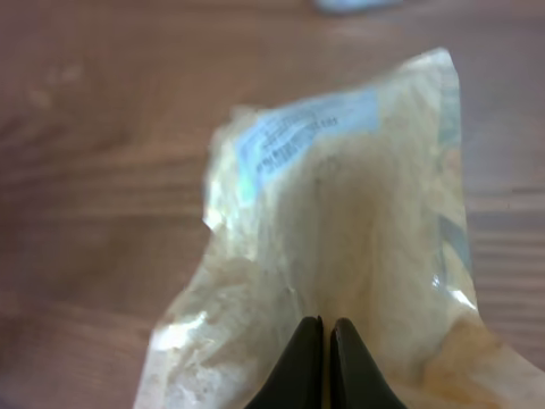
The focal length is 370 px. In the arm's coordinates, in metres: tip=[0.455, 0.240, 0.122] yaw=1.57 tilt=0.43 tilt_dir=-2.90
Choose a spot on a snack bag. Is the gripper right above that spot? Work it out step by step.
Snack bag: at (336, 219)
Spot straight below the gripper: (351, 260)
Offset right in the image ≈ -0.009 m
Offset up in the image ≈ 0.025 m
Image right, in the arm's axes = (cos(yaw), sin(yaw)) = (cos(1.57), sin(1.57)) = (0.001, 1.000)
Image up, in the arm's axes = (-sin(yaw), cos(yaw)) = (-1.000, 0.001)
Move = offset right · image right + offset up · image up = -0.009 · (0.001, 1.000) + 0.025 · (-1.000, 0.001) = (-0.025, -0.009) m
Target = tip + move = (0.455, 0.240) + (-0.025, -0.009) = (0.430, 0.231) m
Length of the move = √((-0.025)² + (-0.009)²) = 0.027 m
Lined up (within 0.02 m)? 0.027 ≥ 0.02, so no
